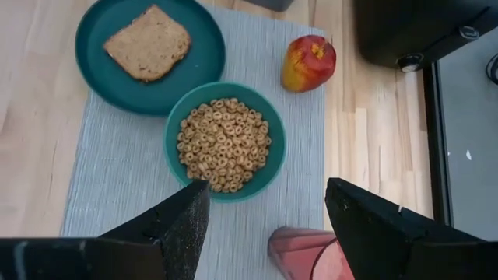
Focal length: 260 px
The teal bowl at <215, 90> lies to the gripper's left.
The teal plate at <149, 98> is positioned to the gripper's left.
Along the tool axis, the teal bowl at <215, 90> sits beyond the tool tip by 9.3 inches.
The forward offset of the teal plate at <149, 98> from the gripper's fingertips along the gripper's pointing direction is 10.3 inches.
